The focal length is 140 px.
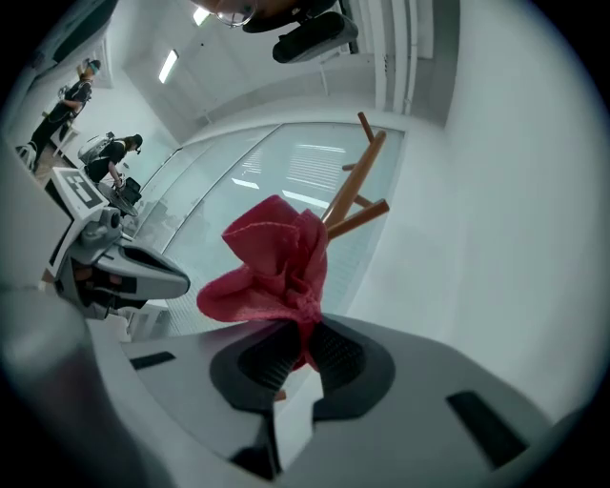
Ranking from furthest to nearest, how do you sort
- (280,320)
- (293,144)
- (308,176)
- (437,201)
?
1. (293,144)
2. (308,176)
3. (437,201)
4. (280,320)

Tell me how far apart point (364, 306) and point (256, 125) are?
5.846ft

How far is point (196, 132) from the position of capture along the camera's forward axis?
199.0 cm

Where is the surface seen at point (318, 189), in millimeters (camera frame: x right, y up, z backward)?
(54, 236, -618)

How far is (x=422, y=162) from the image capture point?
1.765 ft

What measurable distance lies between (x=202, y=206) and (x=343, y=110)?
1.385 meters

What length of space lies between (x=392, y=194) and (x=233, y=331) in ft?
2.017

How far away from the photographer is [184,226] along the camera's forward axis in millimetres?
743

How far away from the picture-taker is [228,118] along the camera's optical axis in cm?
183.6

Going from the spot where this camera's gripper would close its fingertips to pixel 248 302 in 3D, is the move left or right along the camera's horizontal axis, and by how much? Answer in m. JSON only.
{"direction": "left", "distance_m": 0.036}

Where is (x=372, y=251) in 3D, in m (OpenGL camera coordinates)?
(0.204, -0.029, -0.423)

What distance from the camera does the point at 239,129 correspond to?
1315mm

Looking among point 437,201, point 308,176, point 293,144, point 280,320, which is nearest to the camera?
point 280,320

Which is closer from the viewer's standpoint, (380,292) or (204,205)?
(380,292)

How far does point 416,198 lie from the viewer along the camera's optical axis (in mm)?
463

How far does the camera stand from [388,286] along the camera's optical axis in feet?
1.187

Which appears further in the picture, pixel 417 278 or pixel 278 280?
pixel 417 278

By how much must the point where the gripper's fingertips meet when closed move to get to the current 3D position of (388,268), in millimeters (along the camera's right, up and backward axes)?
(247, -25, -278)

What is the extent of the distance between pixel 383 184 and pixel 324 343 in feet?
2.051

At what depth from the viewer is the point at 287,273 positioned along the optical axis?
10.1 centimetres

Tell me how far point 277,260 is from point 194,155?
214.3 cm

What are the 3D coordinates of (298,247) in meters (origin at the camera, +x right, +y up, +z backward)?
(-0.006, -0.004, -0.104)

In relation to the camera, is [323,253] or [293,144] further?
[293,144]

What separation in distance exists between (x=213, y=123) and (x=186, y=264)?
2967 millimetres

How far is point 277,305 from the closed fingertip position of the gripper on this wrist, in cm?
1.9

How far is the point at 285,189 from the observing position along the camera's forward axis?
26.20 inches

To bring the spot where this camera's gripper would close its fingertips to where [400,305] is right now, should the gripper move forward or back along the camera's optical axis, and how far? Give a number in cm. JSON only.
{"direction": "forward", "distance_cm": 22.2}
